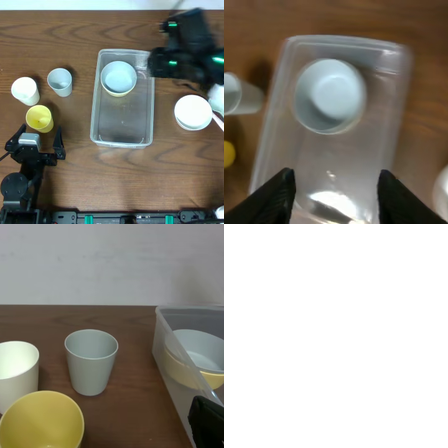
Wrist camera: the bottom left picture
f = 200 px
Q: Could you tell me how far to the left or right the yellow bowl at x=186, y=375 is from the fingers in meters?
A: The TCP must translate sideways to align with the yellow bowl at x=186, y=375, by 0.119 m right.
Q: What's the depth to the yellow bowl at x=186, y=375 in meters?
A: The depth of the yellow bowl at x=186, y=375 is 0.246 m.
